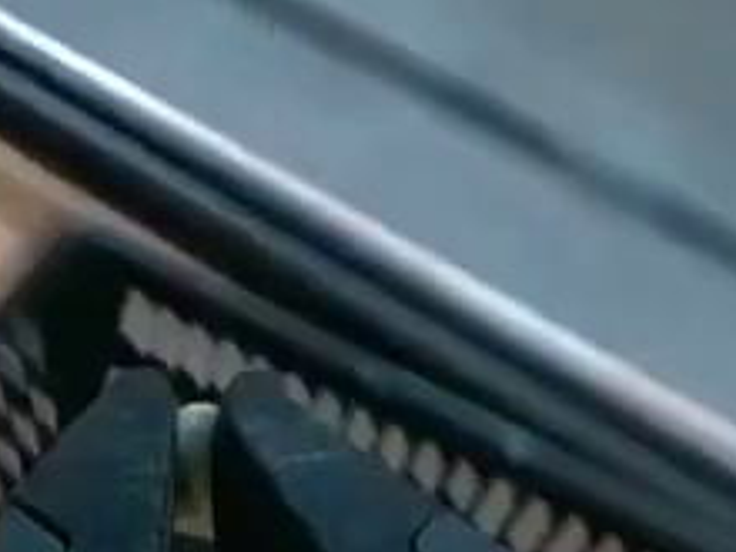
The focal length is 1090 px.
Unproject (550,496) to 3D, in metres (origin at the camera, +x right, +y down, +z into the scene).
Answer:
(0.031, 0.039, 0.208)

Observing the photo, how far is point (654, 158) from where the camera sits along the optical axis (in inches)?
67.32

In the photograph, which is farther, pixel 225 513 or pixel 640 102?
pixel 640 102

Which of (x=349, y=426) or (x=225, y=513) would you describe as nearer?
(x=225, y=513)

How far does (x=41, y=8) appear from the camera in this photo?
5.202 feet

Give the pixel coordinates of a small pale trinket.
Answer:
(195, 446)

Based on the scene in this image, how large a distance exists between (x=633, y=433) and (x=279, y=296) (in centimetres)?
8.4

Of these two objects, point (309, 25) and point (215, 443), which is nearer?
point (215, 443)

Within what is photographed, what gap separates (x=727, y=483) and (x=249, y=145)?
130.2 centimetres

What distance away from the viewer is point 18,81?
27.9 centimetres

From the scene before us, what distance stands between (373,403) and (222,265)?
0.079 m

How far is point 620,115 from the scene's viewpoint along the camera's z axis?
1754 millimetres

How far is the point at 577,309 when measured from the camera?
1487 mm

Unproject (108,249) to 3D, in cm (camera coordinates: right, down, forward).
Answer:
(-5.0, -0.5, 20.8)

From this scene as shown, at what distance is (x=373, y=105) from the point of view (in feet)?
5.358

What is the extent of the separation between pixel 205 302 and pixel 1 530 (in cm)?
14.0

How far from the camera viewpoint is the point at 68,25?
1.578 m

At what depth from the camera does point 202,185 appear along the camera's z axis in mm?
272
